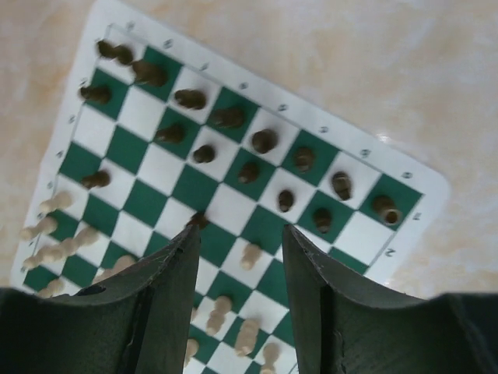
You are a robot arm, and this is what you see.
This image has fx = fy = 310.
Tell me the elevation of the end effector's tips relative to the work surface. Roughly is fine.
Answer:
12cm
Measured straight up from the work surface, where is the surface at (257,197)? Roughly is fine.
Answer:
0cm
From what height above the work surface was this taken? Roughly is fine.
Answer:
26cm
